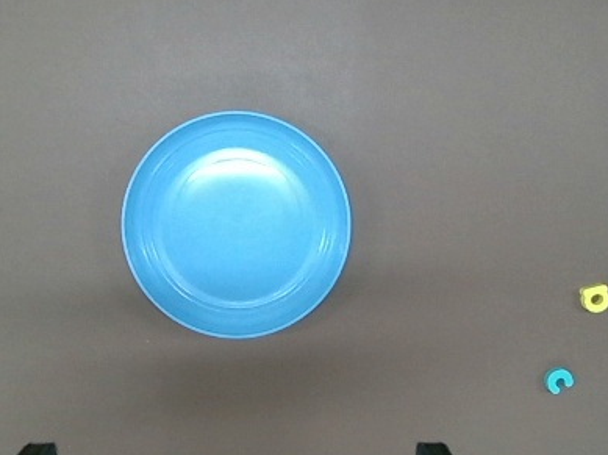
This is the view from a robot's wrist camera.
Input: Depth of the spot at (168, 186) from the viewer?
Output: 52.8 cm
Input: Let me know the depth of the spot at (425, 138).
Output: 55.3 cm
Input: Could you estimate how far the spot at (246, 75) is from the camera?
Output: 53.3 cm
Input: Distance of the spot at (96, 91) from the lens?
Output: 52.3 cm
